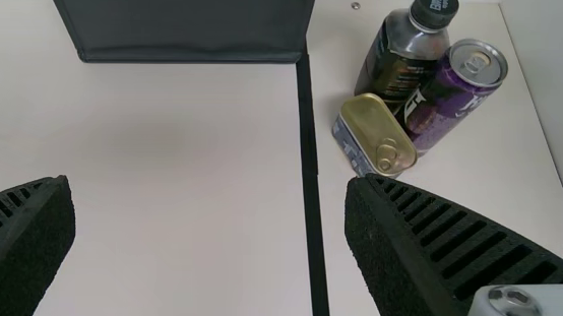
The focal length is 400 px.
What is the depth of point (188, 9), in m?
0.436
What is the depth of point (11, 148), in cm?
46.6
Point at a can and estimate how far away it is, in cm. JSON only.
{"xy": [367, 132], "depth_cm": 44.5}
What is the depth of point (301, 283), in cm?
41.7
